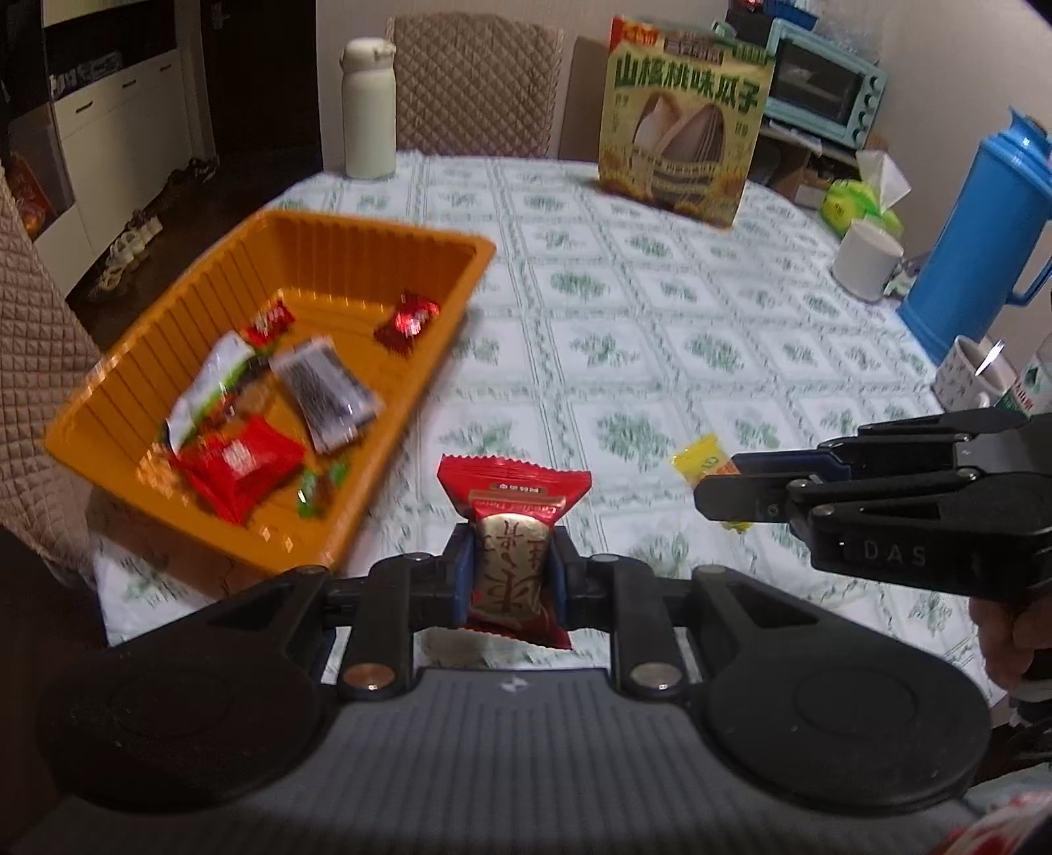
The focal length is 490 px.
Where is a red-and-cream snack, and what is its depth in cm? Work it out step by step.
Position in the image: (513, 503)
Edges: (494, 632), (516, 461)
Size in the image = √((516 - 494)² + (632 - 461)²) = 172 px
Actual size ≈ 5.6 cm
Depth = focal length · actual size / size in the image = 490 · 5.6 / 172 = 16.0 cm
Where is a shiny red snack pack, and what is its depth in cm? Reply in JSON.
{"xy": [235, 473], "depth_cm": 23.6}
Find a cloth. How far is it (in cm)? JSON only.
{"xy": [622, 331], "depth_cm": 39.0}
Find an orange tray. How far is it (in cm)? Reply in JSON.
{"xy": [341, 274], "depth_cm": 37.1}
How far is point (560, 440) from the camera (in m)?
0.310
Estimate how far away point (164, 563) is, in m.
0.220
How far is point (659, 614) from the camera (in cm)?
7.6
